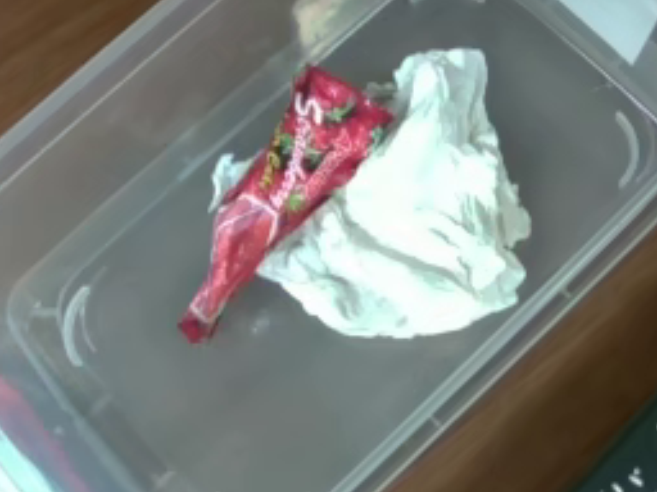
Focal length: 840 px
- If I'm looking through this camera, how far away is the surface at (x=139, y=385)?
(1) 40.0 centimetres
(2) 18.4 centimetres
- 1
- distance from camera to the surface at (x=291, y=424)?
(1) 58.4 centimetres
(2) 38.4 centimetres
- 2
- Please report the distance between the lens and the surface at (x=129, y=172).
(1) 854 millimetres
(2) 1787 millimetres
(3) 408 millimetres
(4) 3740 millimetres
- 3
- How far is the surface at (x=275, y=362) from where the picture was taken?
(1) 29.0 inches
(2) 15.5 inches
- 2
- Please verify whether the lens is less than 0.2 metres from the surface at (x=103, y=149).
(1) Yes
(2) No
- 2
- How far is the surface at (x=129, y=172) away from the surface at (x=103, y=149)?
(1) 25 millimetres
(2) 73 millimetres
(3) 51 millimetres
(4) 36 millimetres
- 4
